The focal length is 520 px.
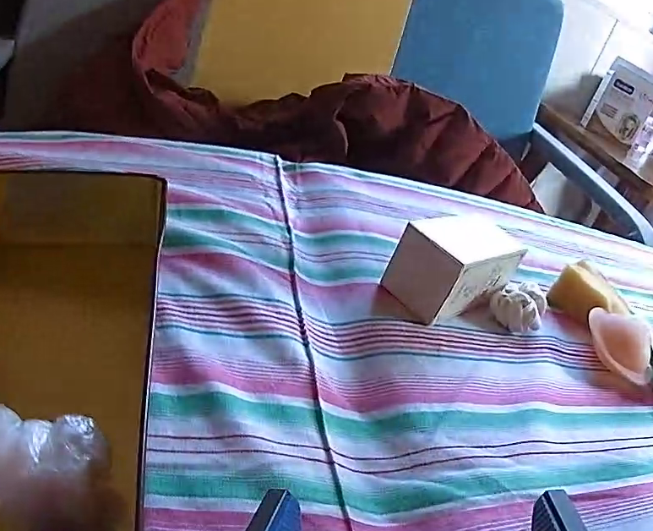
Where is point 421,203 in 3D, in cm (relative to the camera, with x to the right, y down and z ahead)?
(9.2, -6.3, 50.7)

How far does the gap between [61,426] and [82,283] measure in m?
0.14

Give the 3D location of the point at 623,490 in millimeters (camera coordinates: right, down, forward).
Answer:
(173, 129, 247)

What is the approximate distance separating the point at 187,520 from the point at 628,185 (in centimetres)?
115.8

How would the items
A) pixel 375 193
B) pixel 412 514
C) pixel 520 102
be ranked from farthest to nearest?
pixel 520 102, pixel 375 193, pixel 412 514

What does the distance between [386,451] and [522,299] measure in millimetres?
175

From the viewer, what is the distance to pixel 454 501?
0.722 ft

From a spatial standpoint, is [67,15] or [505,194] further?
[67,15]

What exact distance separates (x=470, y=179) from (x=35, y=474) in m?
0.66

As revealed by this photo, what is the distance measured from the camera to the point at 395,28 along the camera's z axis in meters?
0.95

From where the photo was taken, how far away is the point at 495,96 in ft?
3.44

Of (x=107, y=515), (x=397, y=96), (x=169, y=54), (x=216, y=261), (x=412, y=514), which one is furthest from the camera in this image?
(x=169, y=54)

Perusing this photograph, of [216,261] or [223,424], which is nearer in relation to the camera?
[223,424]

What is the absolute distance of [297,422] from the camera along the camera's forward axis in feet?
0.79

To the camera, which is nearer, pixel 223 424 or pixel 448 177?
pixel 223 424

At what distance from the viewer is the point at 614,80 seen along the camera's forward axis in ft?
3.87

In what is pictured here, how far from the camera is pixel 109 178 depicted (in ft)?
0.97

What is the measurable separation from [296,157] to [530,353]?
0.46 m

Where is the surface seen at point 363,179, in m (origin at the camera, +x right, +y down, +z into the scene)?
(0.035, -0.086, 0.515)

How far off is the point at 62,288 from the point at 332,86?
498 millimetres

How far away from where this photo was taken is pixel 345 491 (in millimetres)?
214

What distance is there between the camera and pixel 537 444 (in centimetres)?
26.5

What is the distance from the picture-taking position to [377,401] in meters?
0.27
